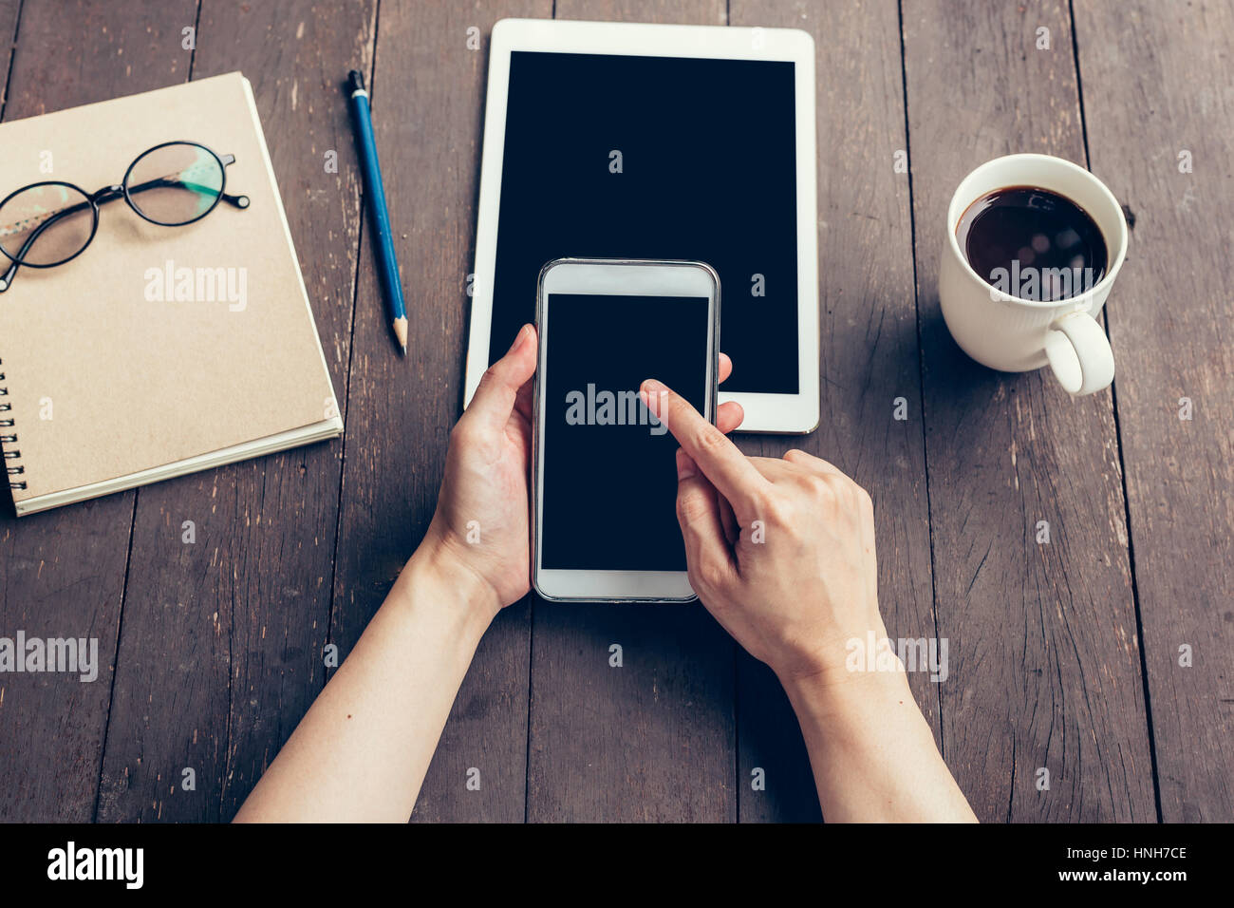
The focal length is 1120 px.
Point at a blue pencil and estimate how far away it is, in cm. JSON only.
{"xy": [379, 208], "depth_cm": 54.0}
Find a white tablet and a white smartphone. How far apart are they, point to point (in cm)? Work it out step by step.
White tablet: pixel (658, 185), depth ≈ 53.8 cm
White smartphone: pixel (613, 424), depth ≈ 49.6 cm
Difference in the image plane ≈ 11.7 cm
Depth difference = 53.8 - 49.6 = 4.2 cm
Distance = sqrt(difference in the image plane^2 + depth difference^2) = sqrt(11.7^2 + 4.2^2) = 12.4 cm
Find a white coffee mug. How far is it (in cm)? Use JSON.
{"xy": [1024, 317], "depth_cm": 46.1}
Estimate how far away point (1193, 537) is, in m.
0.512
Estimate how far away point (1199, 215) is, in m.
0.541
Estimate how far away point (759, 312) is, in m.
0.525
